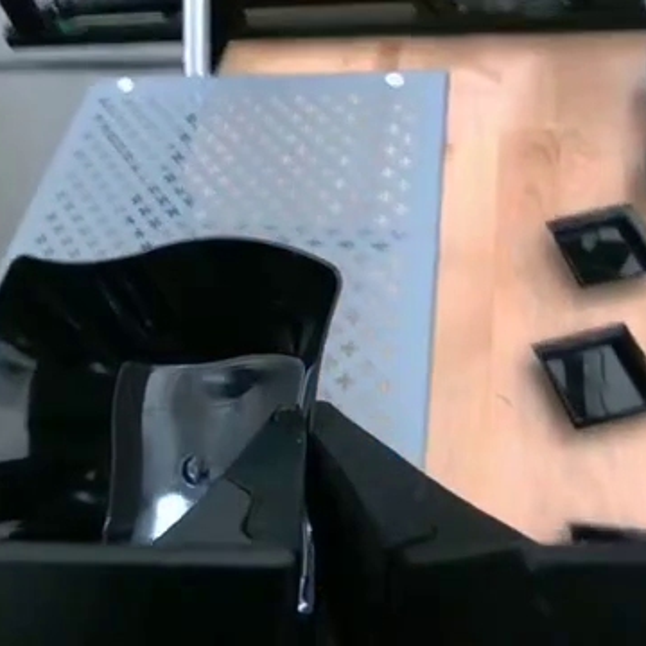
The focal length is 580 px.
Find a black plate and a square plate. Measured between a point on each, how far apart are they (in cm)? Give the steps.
Black plate: pixel (600, 370), depth ≈ 37.7 cm
Square plate: pixel (611, 252), depth ≈ 41.4 cm
Difference in the image plane ≈ 8.8 cm
Depth difference = 41.4 - 37.7 = 3.7 cm
Distance = √(difference in the image plane² + depth difference²) = √(8.8² + 3.7²) = 9.5 cm
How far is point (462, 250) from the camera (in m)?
0.452
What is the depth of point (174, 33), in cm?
65.6
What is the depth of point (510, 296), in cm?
42.4
